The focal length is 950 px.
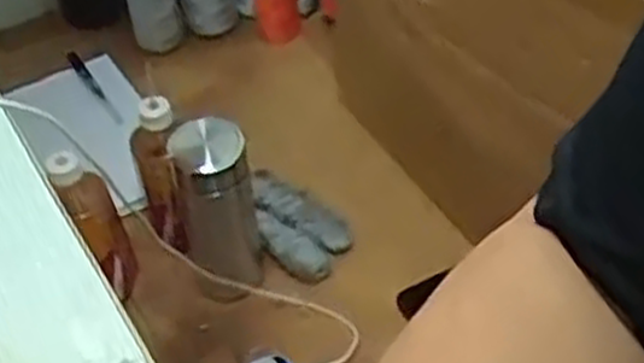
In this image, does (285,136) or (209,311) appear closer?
(209,311)

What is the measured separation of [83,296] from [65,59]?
77.1 centimetres

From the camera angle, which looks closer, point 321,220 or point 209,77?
point 321,220

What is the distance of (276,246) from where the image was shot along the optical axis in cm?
101.3

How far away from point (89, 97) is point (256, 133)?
207 mm

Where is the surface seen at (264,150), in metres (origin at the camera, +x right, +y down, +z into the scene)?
(-0.065, -0.036, 1.089)

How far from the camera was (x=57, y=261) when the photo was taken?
0.533 m

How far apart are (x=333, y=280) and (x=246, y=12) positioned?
0.416 meters

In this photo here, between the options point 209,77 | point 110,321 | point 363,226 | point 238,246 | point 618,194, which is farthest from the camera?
point 209,77

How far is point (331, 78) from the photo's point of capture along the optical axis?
116.1cm

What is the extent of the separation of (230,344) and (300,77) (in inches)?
13.87

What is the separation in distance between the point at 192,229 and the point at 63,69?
439 mm

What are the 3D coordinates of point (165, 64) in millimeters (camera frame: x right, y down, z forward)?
(-198, -148, 1223)

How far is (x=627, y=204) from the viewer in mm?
323

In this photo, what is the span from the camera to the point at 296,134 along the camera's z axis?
3.646ft

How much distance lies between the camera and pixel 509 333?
313mm

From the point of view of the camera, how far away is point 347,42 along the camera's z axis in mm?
1096

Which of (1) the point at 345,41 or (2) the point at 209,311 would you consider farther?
(1) the point at 345,41

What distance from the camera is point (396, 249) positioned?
1.042 meters

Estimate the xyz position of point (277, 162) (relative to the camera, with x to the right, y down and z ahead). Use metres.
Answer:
(-0.049, -0.022, 1.079)

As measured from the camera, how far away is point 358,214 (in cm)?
105.8

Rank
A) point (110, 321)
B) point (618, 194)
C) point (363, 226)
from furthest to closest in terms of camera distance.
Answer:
point (363, 226)
point (110, 321)
point (618, 194)

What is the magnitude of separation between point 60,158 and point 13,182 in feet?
1.058
